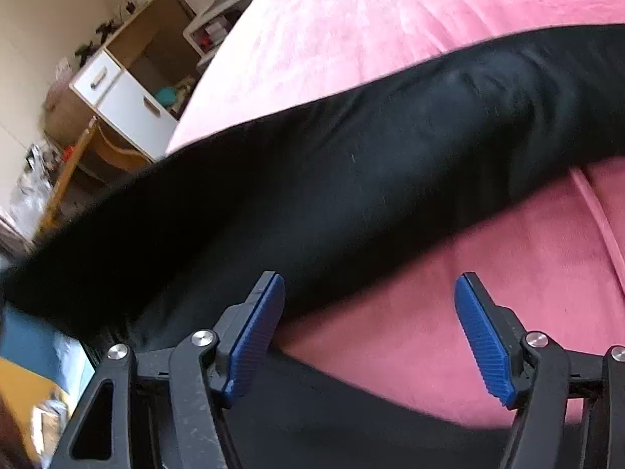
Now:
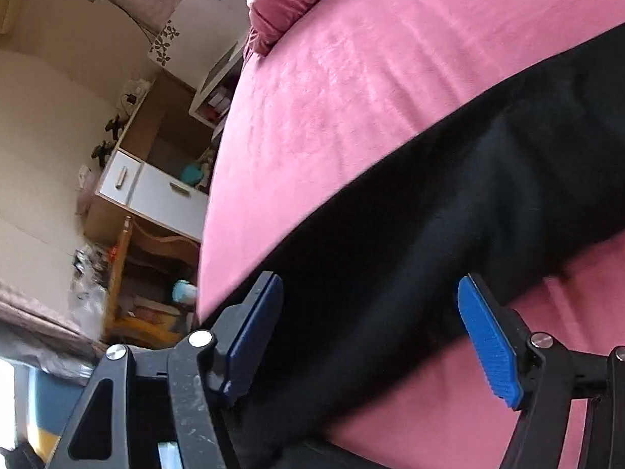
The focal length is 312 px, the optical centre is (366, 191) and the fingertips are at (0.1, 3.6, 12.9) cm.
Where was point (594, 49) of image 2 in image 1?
[620, 30]
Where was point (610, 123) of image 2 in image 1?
out of view
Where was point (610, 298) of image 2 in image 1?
out of view
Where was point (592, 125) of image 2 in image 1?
[617, 76]
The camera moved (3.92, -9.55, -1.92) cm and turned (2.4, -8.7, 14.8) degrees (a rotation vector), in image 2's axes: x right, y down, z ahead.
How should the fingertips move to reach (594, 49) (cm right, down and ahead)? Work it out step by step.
In image 1: (620, 30)
Lens distortion: too large to triangulate
Depth by eye: about 18.7 cm
Right of the camera: about 18.9 cm
Down from the camera: about -11.8 cm
From the fingertips = (right, down, depth) - fingertips = (18.9, -11.8, 18.7) - (0.1, 3.6, 12.9) = (18.8, -15.4, 5.8) cm
Is that point where the fingertips would close? no
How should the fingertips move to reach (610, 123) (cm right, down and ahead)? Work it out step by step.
In image 1: out of view, so can't triangulate
Depth by eye: about 16.0 cm
Right of the camera: about 16.5 cm
Down from the camera: about -4.6 cm
From the fingertips = (right, down, depth) - fingertips = (16.5, -4.6, 16.0) - (0.1, 3.6, 12.9) = (16.4, -8.2, 3.1) cm
Is that point where the fingertips would close? no
